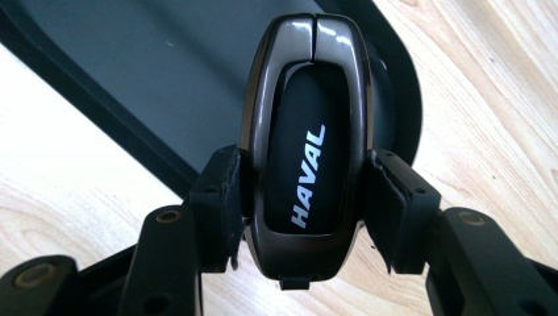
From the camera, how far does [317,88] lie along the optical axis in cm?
7.9

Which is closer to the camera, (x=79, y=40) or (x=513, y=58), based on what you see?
(x=79, y=40)

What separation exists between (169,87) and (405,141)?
160 millimetres

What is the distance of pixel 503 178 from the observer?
0.740 ft

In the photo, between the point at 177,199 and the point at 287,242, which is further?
the point at 177,199

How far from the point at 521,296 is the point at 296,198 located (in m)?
0.05

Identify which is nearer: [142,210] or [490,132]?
[142,210]

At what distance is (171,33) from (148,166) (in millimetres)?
85

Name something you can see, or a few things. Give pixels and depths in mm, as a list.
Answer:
- glossy dark key fob (305, 152): 83 mm
- tray floor (165, 73): 178 mm

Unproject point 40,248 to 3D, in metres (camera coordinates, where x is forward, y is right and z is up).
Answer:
(0.186, -0.156, -0.059)

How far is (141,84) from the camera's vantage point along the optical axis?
0.583 feet

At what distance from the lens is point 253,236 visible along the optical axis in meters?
0.09

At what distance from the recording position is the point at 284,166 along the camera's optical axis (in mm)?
84

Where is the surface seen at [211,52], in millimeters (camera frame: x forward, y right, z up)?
(179, -42, 66)

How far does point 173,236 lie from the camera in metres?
0.06

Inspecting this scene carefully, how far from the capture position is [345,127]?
0.267 ft

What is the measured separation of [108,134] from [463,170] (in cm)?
25.5

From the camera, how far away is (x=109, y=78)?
0.574 ft
